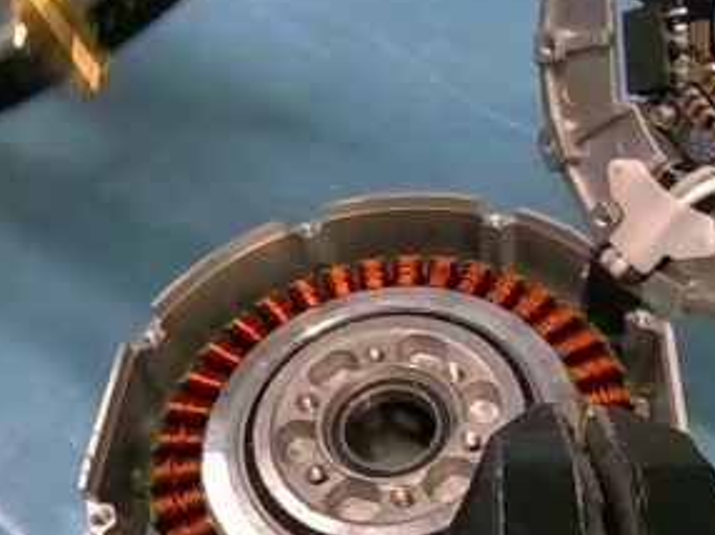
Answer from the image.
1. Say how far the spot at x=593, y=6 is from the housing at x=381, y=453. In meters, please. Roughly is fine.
Around 0.08 meters.
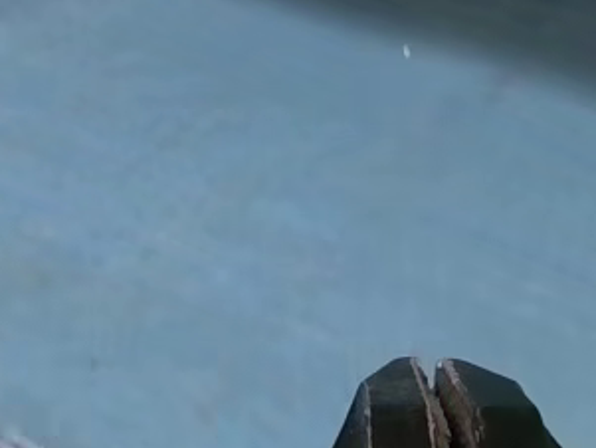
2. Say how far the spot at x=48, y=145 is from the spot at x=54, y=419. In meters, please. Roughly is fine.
Around 0.13 meters.
